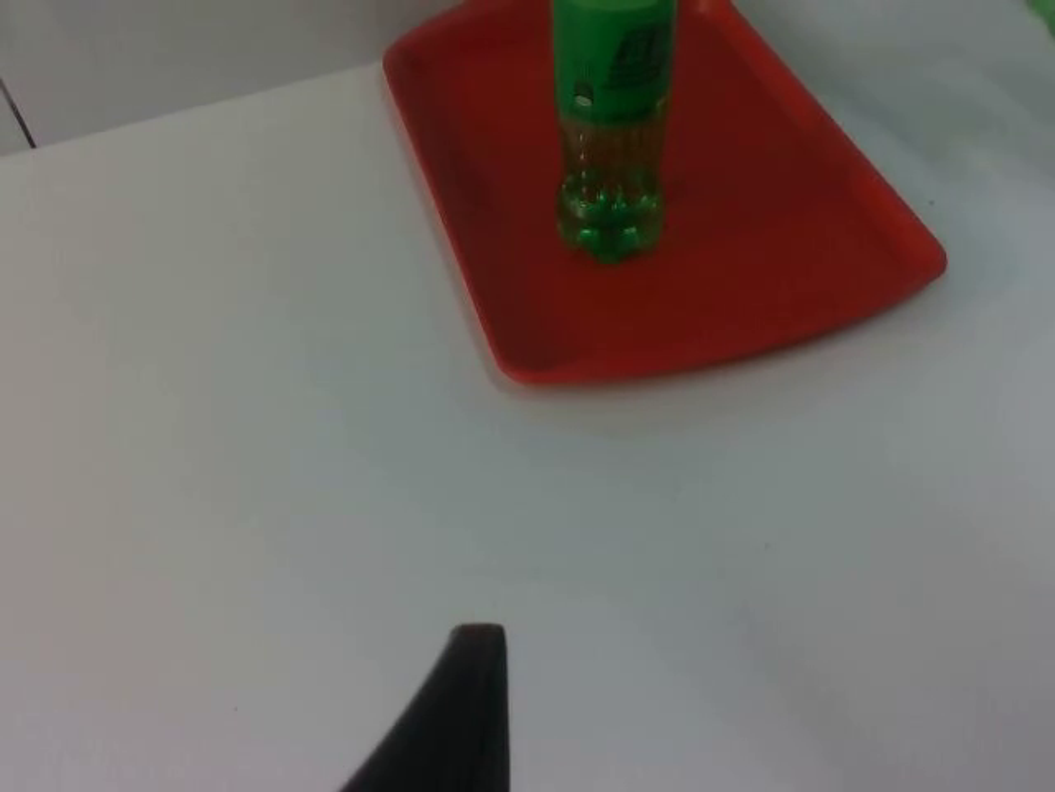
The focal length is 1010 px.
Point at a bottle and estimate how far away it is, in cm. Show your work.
Location: (610, 134)
Edge pixels: (561, 132), (663, 132)
Span in pixels = 663 - 561 = 102 px
Physical span ~ 5.4 cm
Distance from the camera = focal length * physical span / span in pixels = 1010 * 5.4 / 102 = 53.5 cm
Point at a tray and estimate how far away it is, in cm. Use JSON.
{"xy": [792, 248], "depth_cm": 58.4}
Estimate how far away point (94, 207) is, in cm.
64.7
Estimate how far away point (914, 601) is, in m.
0.44
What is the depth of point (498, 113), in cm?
68.7
